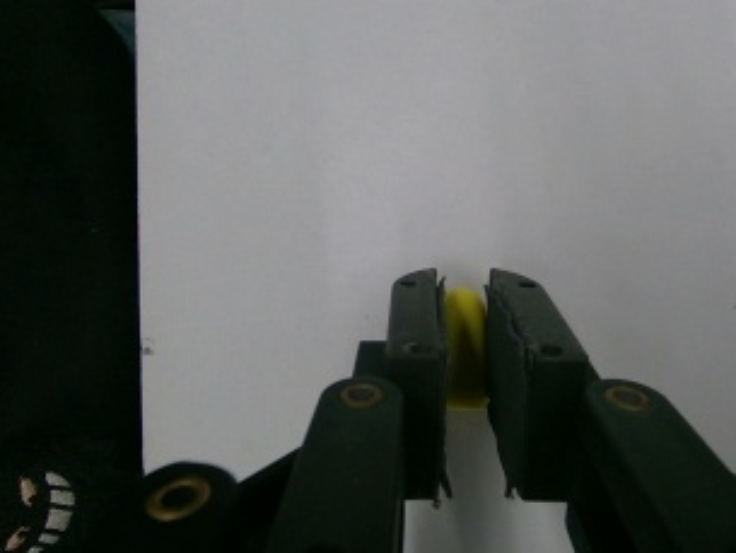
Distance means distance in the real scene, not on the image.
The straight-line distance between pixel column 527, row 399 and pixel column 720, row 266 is 72 mm.
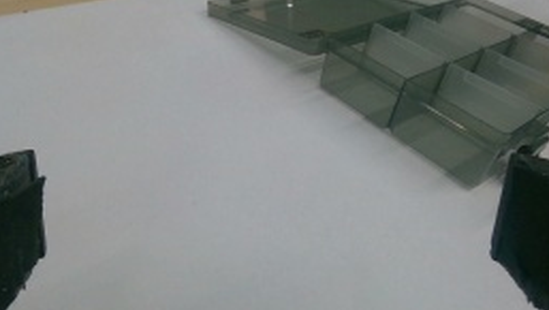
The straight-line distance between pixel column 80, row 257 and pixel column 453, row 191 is 211 mm.
